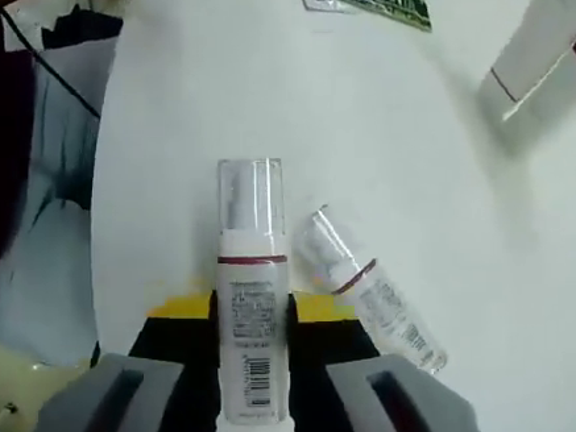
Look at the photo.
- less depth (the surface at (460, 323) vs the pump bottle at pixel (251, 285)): The pump bottle at pixel (251, 285).
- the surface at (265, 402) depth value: 10 centimeters.
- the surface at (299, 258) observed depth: 16 centimeters.
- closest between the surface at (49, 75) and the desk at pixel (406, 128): The desk at pixel (406, 128).
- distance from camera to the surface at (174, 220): 17 centimeters.
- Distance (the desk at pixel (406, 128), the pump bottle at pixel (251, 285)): 17 centimeters.
